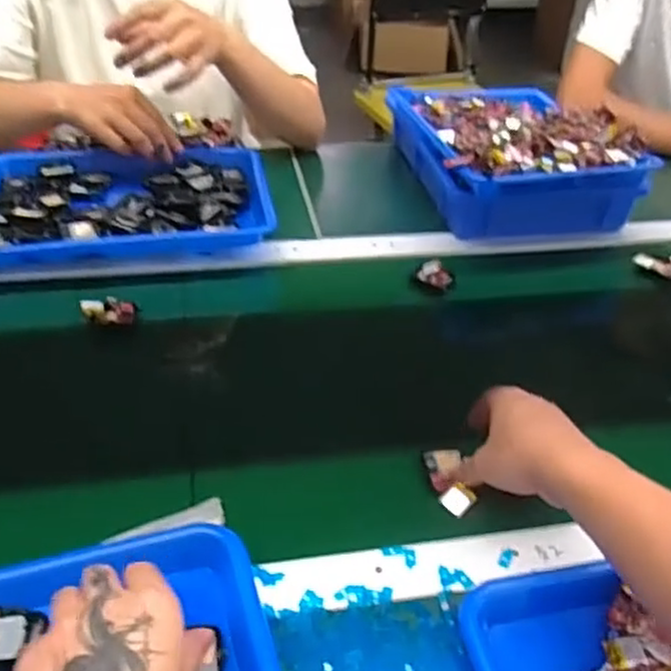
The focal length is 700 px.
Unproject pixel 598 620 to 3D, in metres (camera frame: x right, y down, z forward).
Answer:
(0.166, 0.180, 0.418)

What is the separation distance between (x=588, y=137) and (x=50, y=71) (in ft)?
2.43

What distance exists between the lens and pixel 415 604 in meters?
0.44

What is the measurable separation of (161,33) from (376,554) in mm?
574

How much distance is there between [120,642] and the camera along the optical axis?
0.33m

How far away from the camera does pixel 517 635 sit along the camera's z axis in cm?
41.0

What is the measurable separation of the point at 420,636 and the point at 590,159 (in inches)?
22.08

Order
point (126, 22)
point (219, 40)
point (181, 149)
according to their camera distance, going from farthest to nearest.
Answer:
point (181, 149) > point (219, 40) > point (126, 22)

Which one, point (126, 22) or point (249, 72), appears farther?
point (249, 72)

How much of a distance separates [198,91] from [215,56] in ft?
0.71

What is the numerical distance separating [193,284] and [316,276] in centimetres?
13.2

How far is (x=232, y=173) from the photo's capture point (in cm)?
89.5

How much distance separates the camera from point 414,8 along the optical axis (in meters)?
2.54

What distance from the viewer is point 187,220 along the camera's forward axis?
0.78 metres

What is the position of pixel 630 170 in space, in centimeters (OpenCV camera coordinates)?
(32.7, -18.0, 78.2)

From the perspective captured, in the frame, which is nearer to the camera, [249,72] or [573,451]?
[573,451]

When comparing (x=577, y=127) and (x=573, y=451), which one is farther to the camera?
(x=577, y=127)

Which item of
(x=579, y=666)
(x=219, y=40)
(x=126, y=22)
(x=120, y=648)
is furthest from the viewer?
(x=219, y=40)

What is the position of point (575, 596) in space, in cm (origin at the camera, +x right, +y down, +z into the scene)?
(15.4, 16.8, 42.8)

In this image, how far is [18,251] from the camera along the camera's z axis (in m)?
0.72

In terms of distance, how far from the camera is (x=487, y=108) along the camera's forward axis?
0.98 m

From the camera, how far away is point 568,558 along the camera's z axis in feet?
1.54

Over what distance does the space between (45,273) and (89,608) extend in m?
0.46
